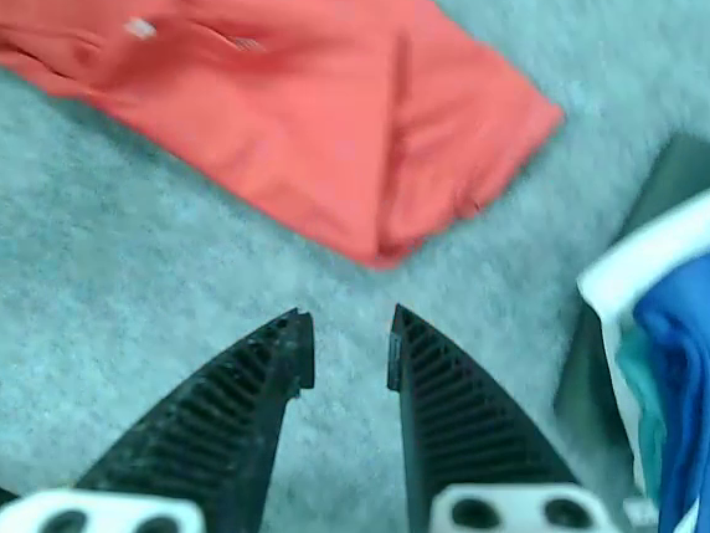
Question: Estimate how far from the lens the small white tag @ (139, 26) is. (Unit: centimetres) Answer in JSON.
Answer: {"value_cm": 19.9}

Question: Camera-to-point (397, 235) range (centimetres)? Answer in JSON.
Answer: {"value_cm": 24.4}

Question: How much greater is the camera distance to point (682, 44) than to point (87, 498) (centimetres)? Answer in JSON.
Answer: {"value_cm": 18.6}

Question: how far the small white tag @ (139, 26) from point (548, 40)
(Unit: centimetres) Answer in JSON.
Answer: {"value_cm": 17.6}

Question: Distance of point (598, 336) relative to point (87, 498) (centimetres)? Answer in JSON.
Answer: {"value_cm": 24.8}

